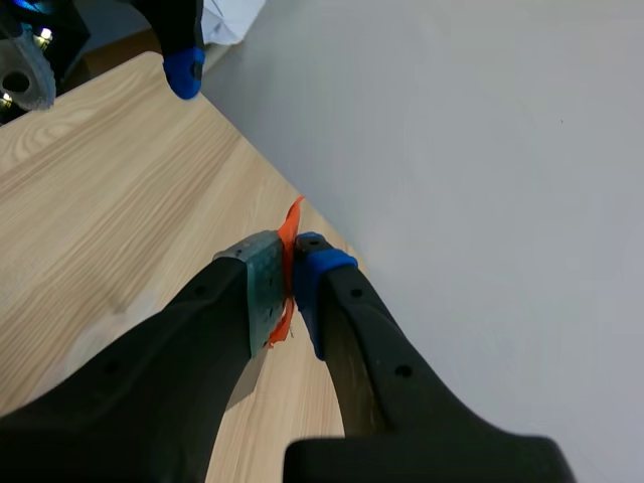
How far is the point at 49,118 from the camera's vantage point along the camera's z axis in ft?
1.420

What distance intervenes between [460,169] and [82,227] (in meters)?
0.633

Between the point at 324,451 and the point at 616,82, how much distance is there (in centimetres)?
80.3

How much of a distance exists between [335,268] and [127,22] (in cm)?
115.8

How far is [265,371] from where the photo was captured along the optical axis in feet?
1.640

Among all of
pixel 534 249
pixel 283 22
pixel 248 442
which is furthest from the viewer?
pixel 283 22

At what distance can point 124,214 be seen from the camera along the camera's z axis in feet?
1.473

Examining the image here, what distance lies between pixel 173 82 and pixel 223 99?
2.496 ft

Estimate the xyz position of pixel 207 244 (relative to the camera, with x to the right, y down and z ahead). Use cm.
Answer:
(-16.2, 0.7, 53.3)

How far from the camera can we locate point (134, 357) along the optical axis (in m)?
0.065

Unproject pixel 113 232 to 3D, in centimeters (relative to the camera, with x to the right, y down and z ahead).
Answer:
(-23.4, -0.6, 42.6)

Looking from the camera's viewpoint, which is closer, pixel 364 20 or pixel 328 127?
pixel 364 20

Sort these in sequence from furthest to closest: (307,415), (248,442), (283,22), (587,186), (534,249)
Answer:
(283,22)
(534,249)
(587,186)
(307,415)
(248,442)

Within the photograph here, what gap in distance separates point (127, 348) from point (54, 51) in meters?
1.161

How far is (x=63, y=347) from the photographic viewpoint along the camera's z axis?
333 mm

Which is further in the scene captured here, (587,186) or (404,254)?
(404,254)

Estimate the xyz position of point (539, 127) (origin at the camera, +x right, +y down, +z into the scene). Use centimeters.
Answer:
(37.4, -19.7, 68.9)

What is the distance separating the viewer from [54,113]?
1.453ft

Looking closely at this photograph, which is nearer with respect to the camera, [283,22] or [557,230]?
[557,230]

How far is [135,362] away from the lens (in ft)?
0.208

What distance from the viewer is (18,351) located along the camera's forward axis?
0.306 m

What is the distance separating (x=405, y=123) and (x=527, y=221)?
300mm

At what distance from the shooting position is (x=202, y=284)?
91 millimetres
